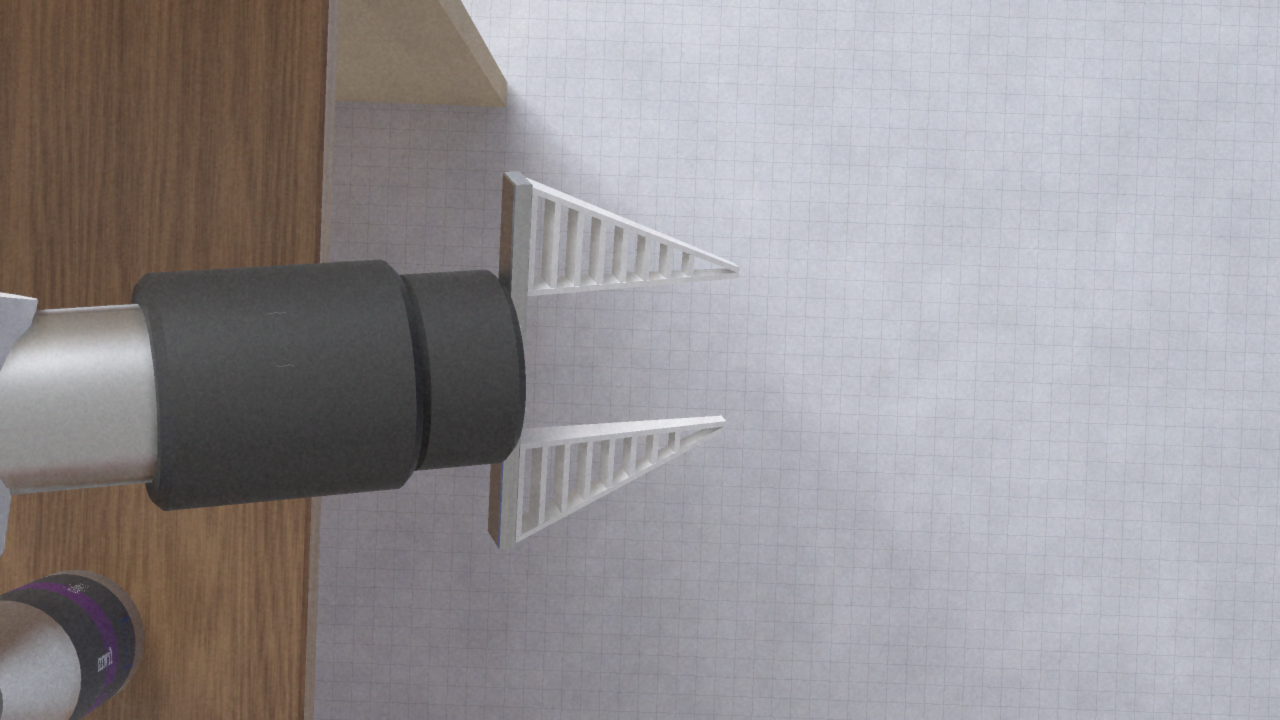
**Question:** Say whether the spot at 1182,645 is located less than 3 m from the camera that shot this.
**Answer:** Yes

**Question:** i need the depth for the spot at 685,663
(in metres) Leave out the unit.
**Answer:** 1.73

**Question:** What's the z-distance of the spot at 670,241 from the camera, in metres? Leave out the unit.
**Answer:** 0.69

**Question:** Judge whether the spot at 20,579 lies more than 0.7 m away from the camera.
**Answer:** Yes

**Question:** Of the two, the spot at 13,9 and the spot at 863,111, which is closest to the camera?
**Answer:** spot at 13,9

**Question:** How far off is the spot at 20,579 from the spot at 685,663, in metres? Leave out the unit.
**Answer:** 0.94

